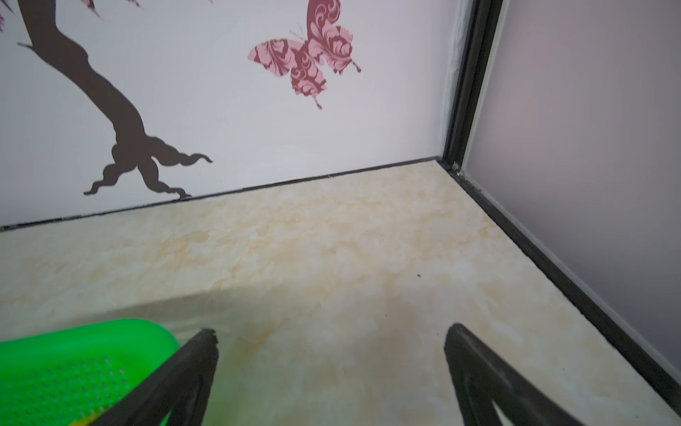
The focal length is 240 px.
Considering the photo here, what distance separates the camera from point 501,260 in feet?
0.920

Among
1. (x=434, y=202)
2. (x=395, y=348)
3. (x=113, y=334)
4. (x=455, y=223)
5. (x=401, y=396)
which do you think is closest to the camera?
(x=113, y=334)

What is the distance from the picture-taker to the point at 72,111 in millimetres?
398

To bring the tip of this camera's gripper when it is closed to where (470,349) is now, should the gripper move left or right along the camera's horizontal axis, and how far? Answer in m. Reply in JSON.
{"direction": "right", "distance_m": 0.047}

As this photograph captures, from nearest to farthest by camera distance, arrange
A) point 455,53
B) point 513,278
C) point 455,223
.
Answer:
point 513,278 < point 455,223 < point 455,53

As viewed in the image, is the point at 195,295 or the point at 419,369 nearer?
the point at 419,369

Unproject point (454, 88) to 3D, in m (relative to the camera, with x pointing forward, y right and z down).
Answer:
(0.443, 0.229, -0.196)

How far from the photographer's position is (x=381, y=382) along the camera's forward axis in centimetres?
19.8

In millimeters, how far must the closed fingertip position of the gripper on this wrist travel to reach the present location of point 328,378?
145

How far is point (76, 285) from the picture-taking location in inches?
12.72

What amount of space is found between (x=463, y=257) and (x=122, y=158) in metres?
0.587

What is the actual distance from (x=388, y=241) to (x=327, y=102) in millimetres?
265

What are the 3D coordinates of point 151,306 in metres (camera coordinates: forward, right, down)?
(0.286, -0.215, 0.117)

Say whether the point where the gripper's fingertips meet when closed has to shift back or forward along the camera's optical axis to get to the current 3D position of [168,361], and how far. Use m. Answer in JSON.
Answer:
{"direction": "back", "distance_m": 0.020}

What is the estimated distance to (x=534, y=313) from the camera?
0.759ft

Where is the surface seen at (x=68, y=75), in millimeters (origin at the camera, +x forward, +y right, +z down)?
(372, -411, -184)

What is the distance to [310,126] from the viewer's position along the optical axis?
17.98 inches

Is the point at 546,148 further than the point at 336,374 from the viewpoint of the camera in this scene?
Yes

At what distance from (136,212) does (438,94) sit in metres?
0.598

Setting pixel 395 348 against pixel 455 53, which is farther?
pixel 455 53

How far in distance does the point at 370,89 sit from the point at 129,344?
0.445 m

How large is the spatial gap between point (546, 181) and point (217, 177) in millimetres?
540

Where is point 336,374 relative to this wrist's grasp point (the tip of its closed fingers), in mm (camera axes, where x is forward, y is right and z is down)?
(113, 6, 90)

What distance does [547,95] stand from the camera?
0.296 metres

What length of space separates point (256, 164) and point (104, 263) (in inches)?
10.73

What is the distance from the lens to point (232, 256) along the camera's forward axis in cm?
33.2

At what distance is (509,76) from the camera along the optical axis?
13.64 inches
